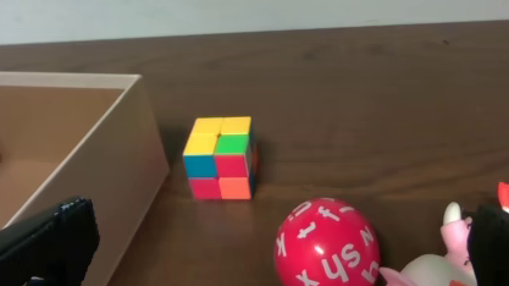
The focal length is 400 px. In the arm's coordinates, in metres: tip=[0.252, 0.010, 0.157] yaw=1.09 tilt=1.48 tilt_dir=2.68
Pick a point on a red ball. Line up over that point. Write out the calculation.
Red ball: pixel (327, 259)
Where the gripper would land: below the picture
Offset right in the picture ≈ 0.012 m
Offset up in the picture ≈ 0.075 m
Picture right, in the arm's axes = (cos(yaw), sin(yaw)) = (cos(1.09), sin(1.09)) = (0.462, 0.887)
Picture up, in the arm's axes = (-sin(yaw), cos(yaw)) = (-0.887, 0.462)
Move = offset right · picture right + offset up · picture up = 0.012 · (0.462, 0.887) + 0.075 · (-0.887, 0.462) = (-0.061, 0.045) m
Goal = tip + move = (0.252, 0.010) + (-0.061, 0.045) = (0.191, 0.055) m
Distance to move = √((-0.061)² + 0.045²) = 0.076 m
Lined up to begin with (within 0.02 m)? 0.076 ≥ 0.02, so no
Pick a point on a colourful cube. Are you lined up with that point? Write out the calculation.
Colourful cube: pixel (220, 154)
Where the gripper would land: below the picture
Offset right in the picture ≈ -0.061 m
Offset up in the picture ≈ 0.173 m
Picture right, in the arm's axes = (cos(yaw), sin(yaw)) = (cos(1.09), sin(1.09)) = (0.462, 0.887)
Picture up, in the arm's axes = (-sin(yaw), cos(yaw)) = (-0.887, 0.462)
Move = offset right · picture right + offset up · picture up = -0.061 · (0.462, 0.887) + 0.173 · (-0.887, 0.462) = (-0.182, 0.026) m
Goal = tip + move = (0.252, 0.010) + (-0.182, 0.026) = (0.070, 0.036) m
Distance to move = √((-0.182)² + 0.026²) = 0.184 m
Lined up (within 0.02 m)? 0.184 ≥ 0.02, so no
